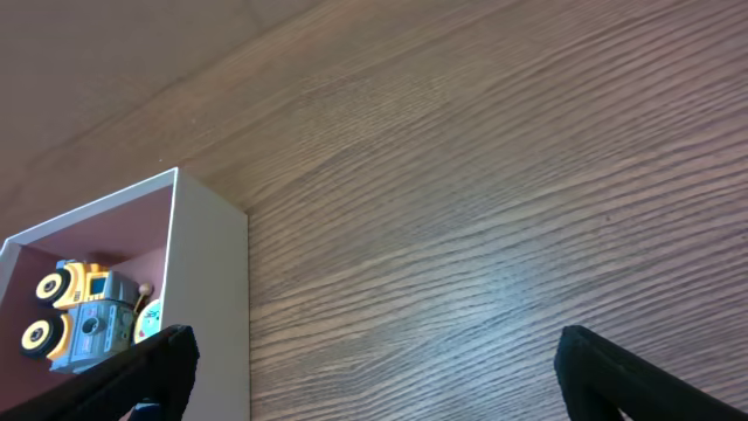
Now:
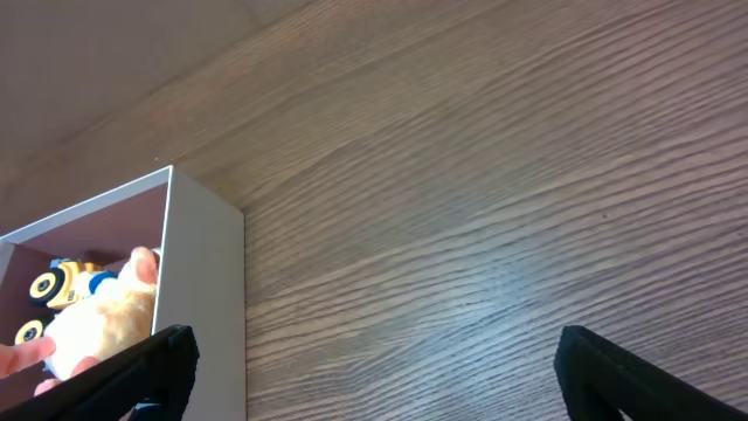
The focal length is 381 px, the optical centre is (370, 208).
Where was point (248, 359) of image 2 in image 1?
[252, 360]
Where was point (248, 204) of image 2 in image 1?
[252, 205]
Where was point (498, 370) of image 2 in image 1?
[501, 372]
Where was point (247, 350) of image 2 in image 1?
[250, 351]
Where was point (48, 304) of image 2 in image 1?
[54, 305]
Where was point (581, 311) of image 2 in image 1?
[584, 314]
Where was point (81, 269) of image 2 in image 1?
[86, 270]
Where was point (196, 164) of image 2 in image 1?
[201, 165]
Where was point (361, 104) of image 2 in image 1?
[365, 107]
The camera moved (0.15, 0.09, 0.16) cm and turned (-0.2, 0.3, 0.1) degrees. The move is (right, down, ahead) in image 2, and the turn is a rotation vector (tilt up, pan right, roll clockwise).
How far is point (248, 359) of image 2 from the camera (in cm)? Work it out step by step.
Same point in image 1: (252, 360)
Lens distortion: small
Without the rotation = (252, 360) rotated by (0.2, -0.3, -0.1) degrees = (250, 359)
Shift in x = 250 - 248 = 2 px, too small to triangulate
Depth by eye: about 30.1 cm
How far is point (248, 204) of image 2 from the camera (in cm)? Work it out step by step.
Same point in image 1: (252, 205)
Lens distortion: small
Without the rotation = (252, 205) rotated by (0.2, -0.3, -0.1) degrees = (250, 204)
Shift in x = 250 - 248 = 2 px, too small to triangulate
Depth by eye: about 37.7 cm
